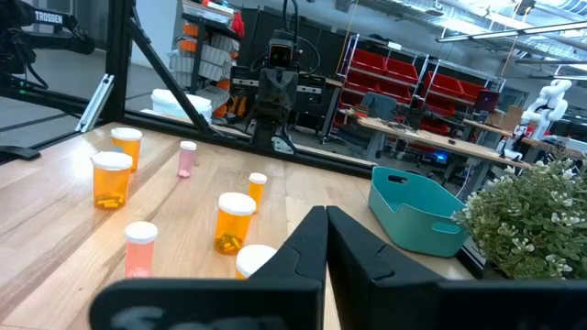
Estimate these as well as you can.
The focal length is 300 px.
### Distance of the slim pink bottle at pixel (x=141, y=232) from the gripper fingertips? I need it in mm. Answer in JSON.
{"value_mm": 225}

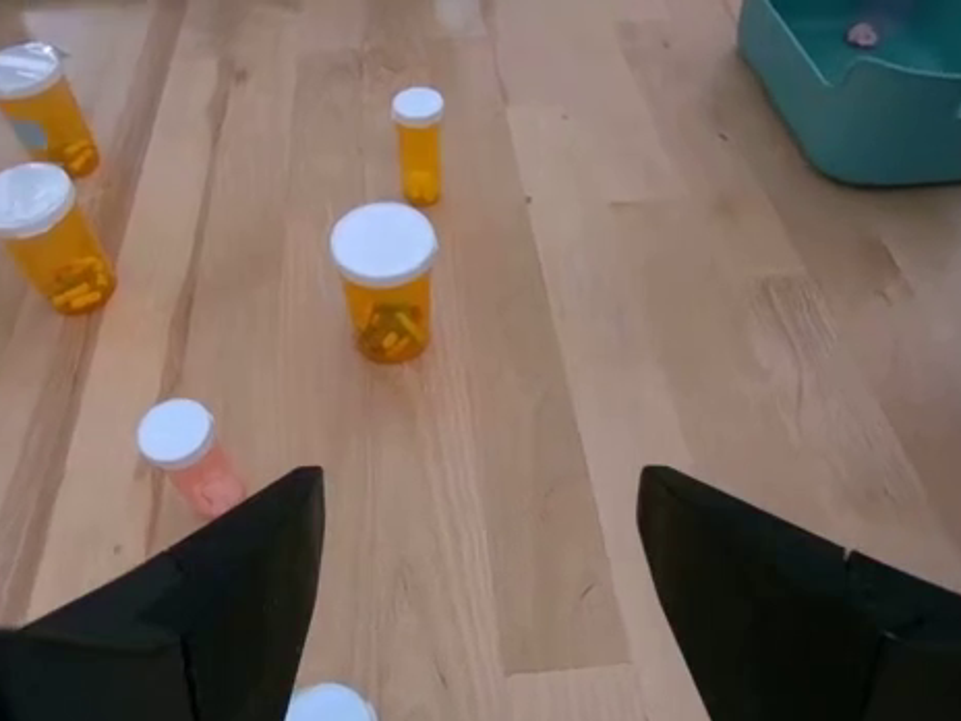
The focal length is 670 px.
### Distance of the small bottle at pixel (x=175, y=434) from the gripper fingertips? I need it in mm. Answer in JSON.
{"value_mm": 164}

